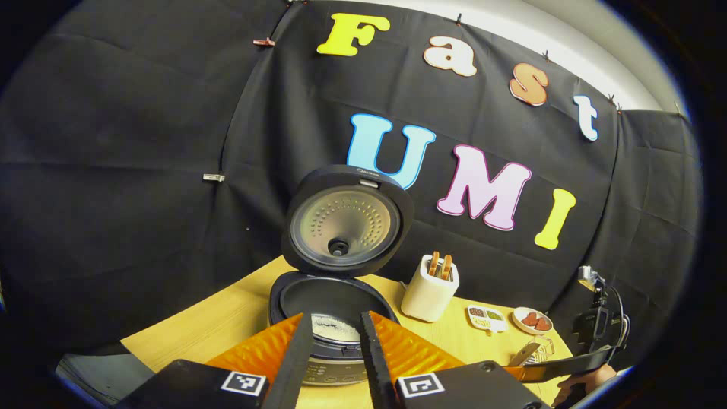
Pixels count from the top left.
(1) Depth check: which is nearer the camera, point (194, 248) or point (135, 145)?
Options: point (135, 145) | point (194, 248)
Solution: point (135, 145)
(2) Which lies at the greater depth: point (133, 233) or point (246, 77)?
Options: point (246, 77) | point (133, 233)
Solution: point (246, 77)
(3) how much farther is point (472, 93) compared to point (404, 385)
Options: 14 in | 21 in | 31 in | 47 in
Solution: 31 in
